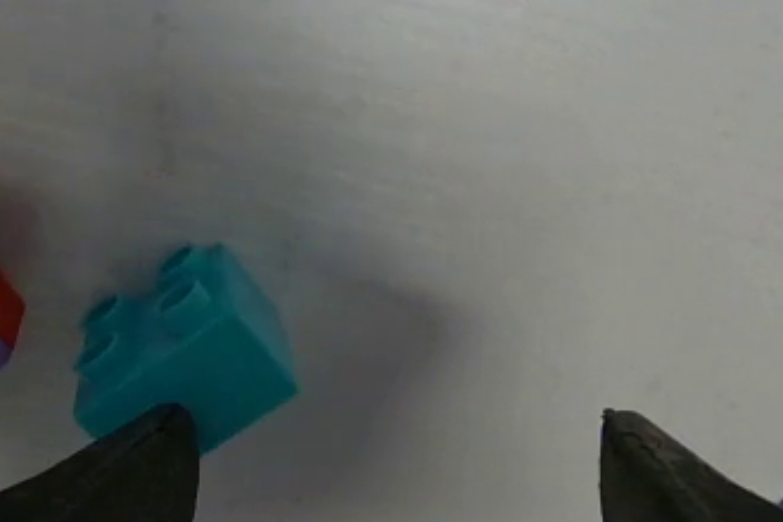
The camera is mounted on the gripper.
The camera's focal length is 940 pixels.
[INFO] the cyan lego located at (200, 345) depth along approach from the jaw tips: 0.009 metres
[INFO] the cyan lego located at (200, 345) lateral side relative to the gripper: left
